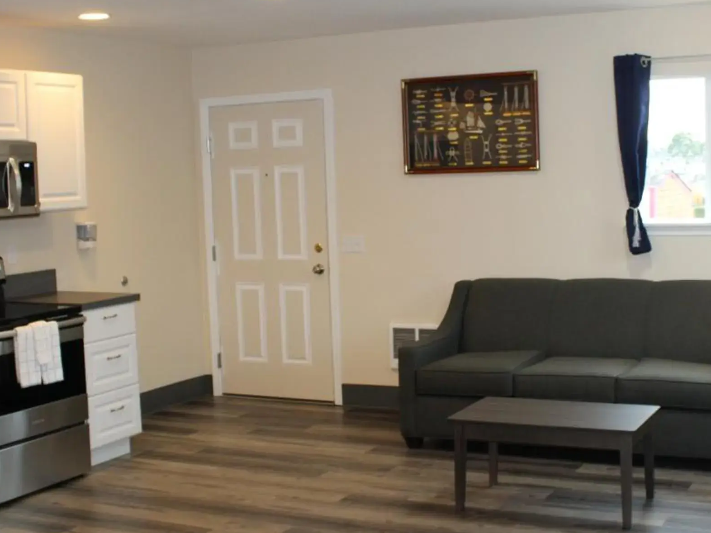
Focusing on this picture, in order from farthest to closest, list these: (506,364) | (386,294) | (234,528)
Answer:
(386,294) > (506,364) > (234,528)

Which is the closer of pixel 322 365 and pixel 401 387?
pixel 401 387

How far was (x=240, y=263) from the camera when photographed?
25.3 feet

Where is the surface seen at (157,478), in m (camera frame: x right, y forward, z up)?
(-1.03, 5.81, -1.11)

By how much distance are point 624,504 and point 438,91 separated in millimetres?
3144

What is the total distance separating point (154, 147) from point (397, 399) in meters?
2.32

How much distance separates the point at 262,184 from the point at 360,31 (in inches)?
50.7

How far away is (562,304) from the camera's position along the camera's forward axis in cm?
643

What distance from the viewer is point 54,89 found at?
20.2 ft

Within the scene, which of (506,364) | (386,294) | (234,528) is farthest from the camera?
(386,294)

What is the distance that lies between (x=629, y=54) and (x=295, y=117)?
2295mm

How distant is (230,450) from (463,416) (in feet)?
5.90

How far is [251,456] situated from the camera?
617cm

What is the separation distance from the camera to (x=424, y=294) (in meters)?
7.12

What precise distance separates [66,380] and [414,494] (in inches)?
73.1

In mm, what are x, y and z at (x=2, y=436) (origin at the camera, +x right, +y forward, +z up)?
(-1675, 5350, -811)

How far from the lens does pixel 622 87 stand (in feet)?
20.6

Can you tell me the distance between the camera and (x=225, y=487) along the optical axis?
5599mm

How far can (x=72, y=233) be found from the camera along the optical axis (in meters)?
6.70

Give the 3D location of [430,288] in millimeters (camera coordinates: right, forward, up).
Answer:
(485, 7097, -140)

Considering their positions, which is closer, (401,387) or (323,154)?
(401,387)

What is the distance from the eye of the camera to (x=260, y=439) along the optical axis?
655 cm
